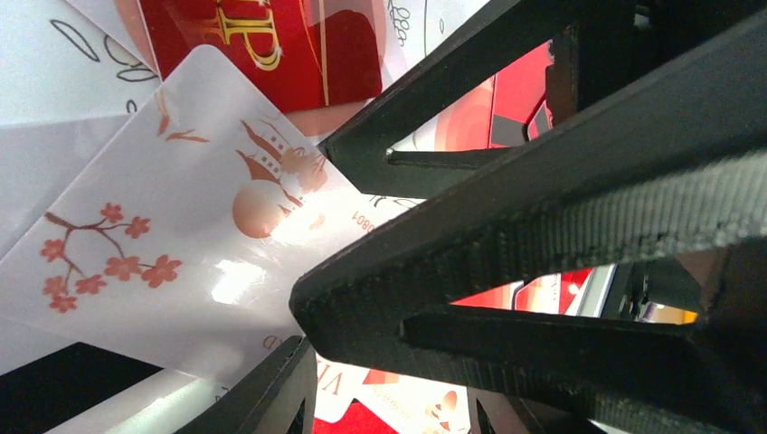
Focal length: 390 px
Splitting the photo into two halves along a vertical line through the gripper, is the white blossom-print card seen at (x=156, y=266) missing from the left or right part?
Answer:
right
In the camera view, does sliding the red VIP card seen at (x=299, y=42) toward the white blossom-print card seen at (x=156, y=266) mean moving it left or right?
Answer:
left
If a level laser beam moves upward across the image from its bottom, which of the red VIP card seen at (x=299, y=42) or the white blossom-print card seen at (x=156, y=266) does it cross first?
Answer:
the white blossom-print card
